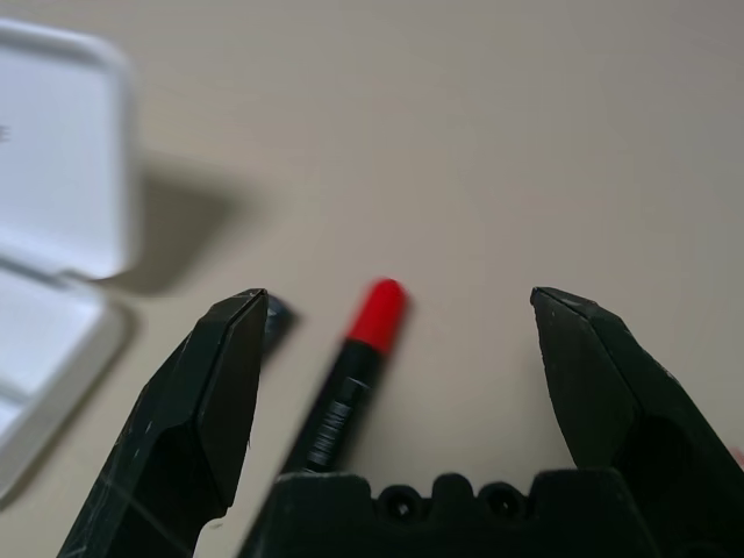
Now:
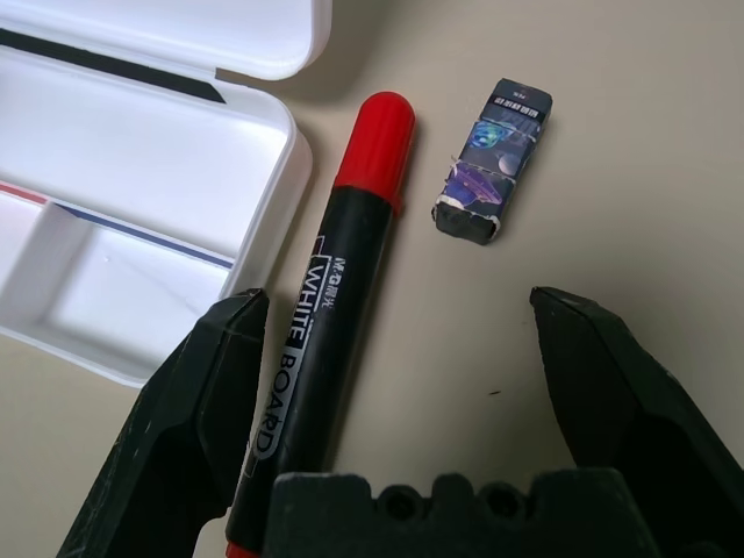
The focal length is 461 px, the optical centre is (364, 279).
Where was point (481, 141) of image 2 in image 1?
hidden
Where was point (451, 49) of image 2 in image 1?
[247, 263]
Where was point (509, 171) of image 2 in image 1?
hidden
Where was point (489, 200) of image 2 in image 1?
hidden
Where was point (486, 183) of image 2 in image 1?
hidden
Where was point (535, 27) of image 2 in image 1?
[307, 253]
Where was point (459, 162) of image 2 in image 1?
hidden
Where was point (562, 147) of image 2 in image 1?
[305, 336]
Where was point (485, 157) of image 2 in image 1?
hidden
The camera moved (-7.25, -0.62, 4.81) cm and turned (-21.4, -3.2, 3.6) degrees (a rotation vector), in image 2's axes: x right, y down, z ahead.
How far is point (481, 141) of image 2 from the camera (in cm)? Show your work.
Match in image 1: hidden, so can't triangulate
Depth by eye: about 12.0 cm
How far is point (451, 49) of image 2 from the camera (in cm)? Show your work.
Match in image 1: (247, 263)
Lens distortion: small
With the camera's turn undone = (247, 263) rotated by (21.4, 3.2, -3.6) degrees = (259, 89)
Shift in x = 259 - 451 = -192 px
Pixels from centre = 259 - 364 = -105 px
Depth = (focal length * move right - pixels from centre * move ahead) / shift = (461 * (-7.25) - (-105) * 4.81) / (-192) = (-3342.25 - (-505.05)) / (-192) = -2837.2 / (-192) = 14.8 cm
